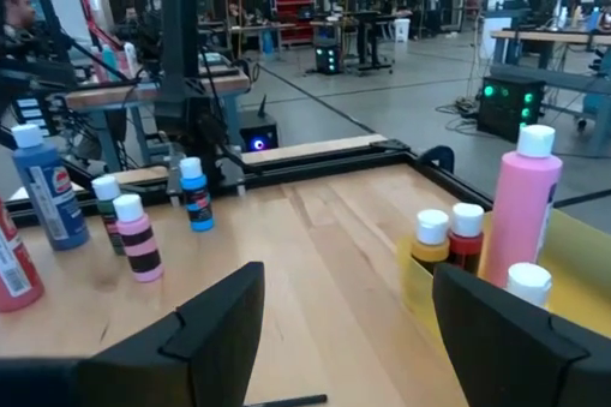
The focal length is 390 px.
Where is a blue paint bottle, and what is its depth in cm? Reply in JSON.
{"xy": [45, 175], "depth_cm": 47.7}
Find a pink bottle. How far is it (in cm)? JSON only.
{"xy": [529, 169], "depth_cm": 33.5}
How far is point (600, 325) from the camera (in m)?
0.35
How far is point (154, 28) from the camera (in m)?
1.75
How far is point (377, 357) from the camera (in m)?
0.34
